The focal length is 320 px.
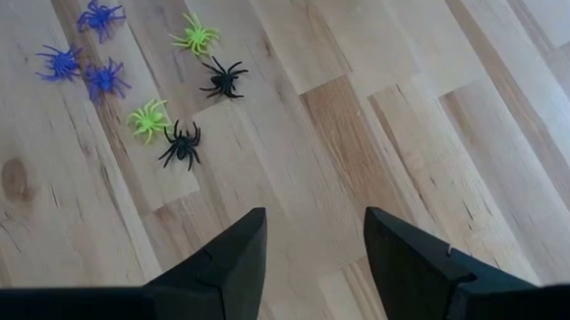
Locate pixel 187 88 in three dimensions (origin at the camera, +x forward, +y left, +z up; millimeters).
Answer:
(227, 69, 50)

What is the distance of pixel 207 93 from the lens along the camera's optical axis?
0.227m

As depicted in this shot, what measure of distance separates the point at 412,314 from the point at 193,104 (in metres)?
0.195

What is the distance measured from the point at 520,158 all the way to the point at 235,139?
0.665ft

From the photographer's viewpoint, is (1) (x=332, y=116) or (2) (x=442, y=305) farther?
(1) (x=332, y=116)

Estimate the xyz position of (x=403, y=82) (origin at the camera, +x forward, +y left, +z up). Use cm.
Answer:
(23.0, -8.6, 5.6)

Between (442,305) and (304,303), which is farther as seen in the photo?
(304,303)

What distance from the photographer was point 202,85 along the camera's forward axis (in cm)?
22.8

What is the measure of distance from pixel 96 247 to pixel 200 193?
0.249 feet

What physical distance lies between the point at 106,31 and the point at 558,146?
33.8cm

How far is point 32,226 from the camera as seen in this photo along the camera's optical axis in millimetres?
210

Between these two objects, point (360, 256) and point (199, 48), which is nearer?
point (360, 256)

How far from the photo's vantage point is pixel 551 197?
0.218m

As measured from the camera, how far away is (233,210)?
0.701ft

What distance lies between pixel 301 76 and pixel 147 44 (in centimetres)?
11.3

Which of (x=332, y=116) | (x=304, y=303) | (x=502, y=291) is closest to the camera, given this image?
(x=502, y=291)

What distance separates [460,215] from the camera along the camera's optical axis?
0.705 ft

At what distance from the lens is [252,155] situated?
0.220 meters

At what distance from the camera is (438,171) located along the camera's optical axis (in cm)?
22.0

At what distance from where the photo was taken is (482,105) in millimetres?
228

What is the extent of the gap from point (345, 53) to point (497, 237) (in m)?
0.167

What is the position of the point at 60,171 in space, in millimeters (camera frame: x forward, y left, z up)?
(216, 152, -8)

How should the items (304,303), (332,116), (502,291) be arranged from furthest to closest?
1. (332,116)
2. (304,303)
3. (502,291)
